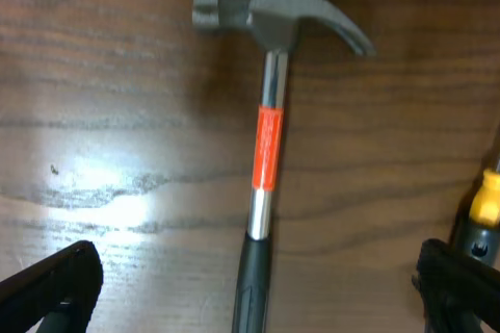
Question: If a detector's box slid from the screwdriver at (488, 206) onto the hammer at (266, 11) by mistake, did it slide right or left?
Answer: Left.

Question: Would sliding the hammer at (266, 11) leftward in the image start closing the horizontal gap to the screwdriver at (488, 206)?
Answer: No.

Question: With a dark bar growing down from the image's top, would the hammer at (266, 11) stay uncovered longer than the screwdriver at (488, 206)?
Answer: No.

